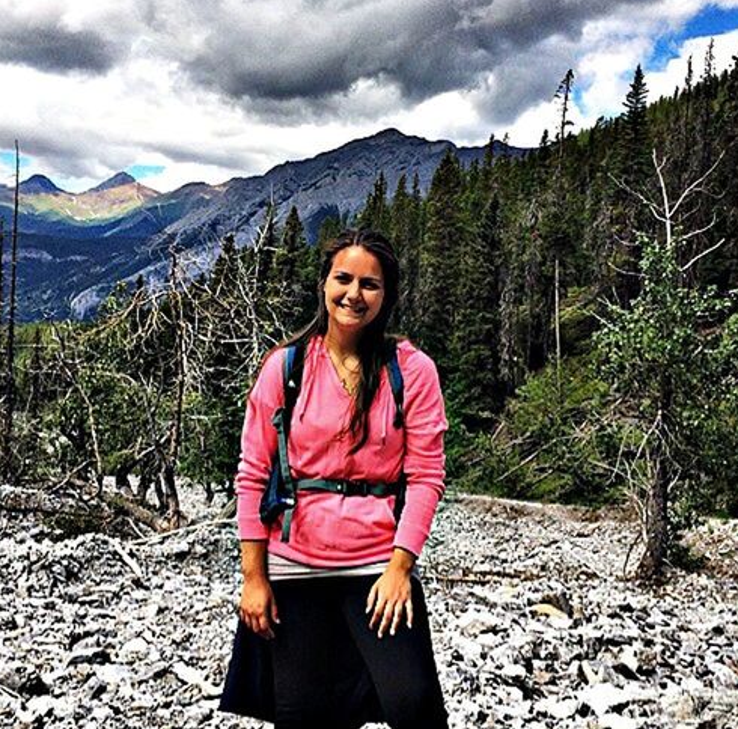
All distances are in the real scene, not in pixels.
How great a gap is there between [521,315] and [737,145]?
16008 millimetres

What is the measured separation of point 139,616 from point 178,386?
5.40 m

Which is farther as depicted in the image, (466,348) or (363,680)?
(466,348)

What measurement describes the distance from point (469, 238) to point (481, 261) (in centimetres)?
704

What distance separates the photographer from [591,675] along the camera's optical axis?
595 centimetres

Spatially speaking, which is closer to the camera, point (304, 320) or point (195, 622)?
point (195, 622)

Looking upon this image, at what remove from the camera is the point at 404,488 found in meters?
2.96

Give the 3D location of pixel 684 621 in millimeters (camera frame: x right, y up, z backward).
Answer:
(3292, -2682, -8246)

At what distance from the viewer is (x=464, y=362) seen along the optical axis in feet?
162

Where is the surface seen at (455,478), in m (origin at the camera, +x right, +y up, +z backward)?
(3.82, -5.02, -34.72)

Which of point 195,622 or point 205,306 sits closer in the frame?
point 195,622

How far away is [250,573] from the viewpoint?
9.56ft

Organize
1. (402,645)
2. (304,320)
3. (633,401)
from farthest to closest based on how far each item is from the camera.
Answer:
(304,320)
(633,401)
(402,645)

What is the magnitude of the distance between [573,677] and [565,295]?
165 ft

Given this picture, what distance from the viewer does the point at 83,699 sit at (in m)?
5.61

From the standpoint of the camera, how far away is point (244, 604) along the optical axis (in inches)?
115

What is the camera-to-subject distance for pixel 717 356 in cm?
1177

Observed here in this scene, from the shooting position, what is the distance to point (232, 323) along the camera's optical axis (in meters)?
13.1

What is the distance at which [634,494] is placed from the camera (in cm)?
1270

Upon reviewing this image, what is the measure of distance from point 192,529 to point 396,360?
9.72 m

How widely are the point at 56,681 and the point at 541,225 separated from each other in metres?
51.0

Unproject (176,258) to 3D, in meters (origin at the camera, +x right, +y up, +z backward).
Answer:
(-2.92, 1.61, -11.90)

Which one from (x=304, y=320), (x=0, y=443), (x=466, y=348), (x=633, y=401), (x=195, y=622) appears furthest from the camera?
(x=466, y=348)
